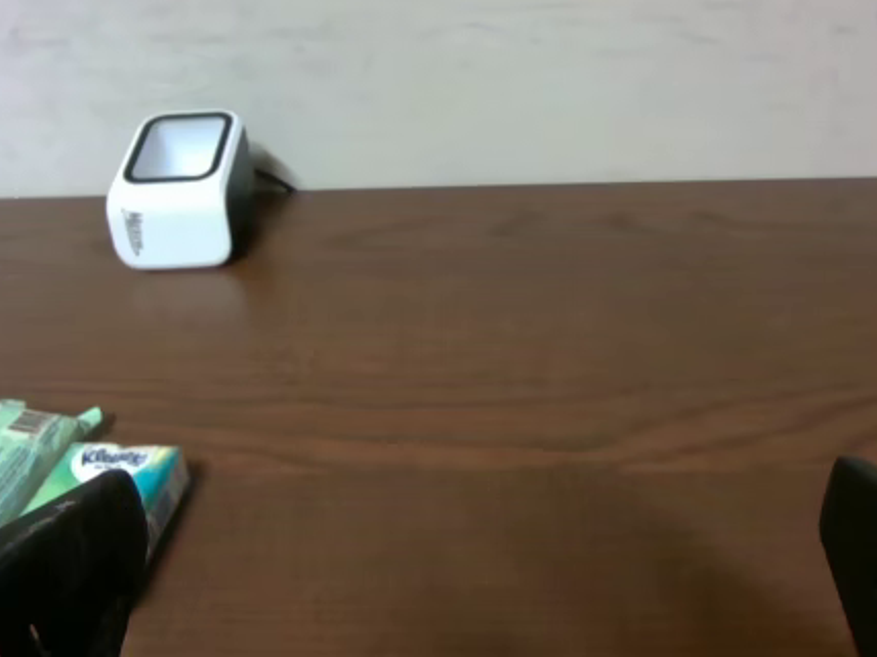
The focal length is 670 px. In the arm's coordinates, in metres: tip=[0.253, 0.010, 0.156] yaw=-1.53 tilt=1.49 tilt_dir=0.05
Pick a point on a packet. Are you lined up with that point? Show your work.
Packet: pixel (156, 463)
Where the gripper would land if it went straight down: below the picture
Offset right in the picture ≈ -0.147 m
Offset up in the picture ≈ 0.148 m
Picture right, in the arm's axes = (cos(yaw), sin(yaw)) = (cos(-1.53), sin(-1.53)) = (0.041, -0.999)
Picture up, in the arm's axes = (-sin(yaw), cos(yaw)) = (0.999, 0.041)
Move = offset right · picture right + offset up · picture up = -0.147 · (0.041, -0.999) + 0.148 · (0.999, 0.041) = (0.142, 0.153) m
Target = tip + move = (0.253, 0.010) + (0.142, 0.153) = (0.395, 0.163) m
Length of the move = √(0.142² + 0.153²) = 0.209 m
Lined up (within 0.02 m)? 0.209 ≥ 0.02, so no
